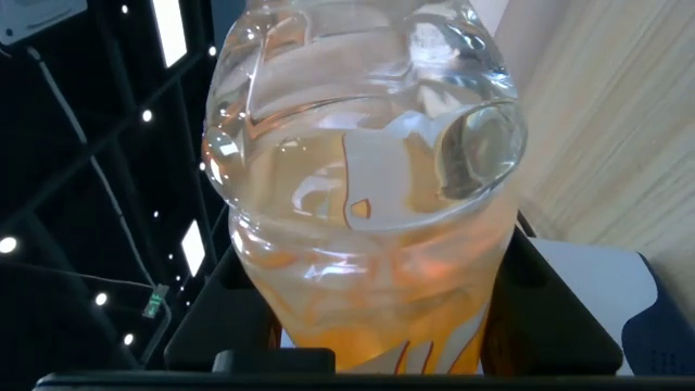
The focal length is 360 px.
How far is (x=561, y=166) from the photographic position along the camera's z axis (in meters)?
0.28

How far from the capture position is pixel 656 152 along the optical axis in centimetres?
19.1

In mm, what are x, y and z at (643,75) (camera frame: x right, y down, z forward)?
(174, -70, 209)

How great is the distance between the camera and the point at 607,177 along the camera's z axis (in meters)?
0.23

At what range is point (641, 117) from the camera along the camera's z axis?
0.675 feet

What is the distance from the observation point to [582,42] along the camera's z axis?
283mm

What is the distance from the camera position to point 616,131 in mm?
226

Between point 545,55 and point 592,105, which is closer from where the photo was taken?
point 592,105

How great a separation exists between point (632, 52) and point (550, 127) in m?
0.10

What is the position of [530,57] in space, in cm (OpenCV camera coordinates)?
(19.6, -14.7, 37.9)

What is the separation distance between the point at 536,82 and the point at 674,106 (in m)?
0.19

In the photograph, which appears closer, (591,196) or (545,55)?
(591,196)

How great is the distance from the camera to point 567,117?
287 mm

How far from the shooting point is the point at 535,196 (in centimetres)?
32.2

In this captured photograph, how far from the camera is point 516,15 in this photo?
0.38 meters

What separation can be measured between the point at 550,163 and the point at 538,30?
16.2 centimetres

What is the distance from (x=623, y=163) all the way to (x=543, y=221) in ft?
0.32

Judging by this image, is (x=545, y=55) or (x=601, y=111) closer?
(x=601, y=111)

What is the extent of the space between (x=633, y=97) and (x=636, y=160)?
0.04 m

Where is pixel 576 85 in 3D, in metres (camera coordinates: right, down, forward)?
(0.181, -0.087, 0.282)
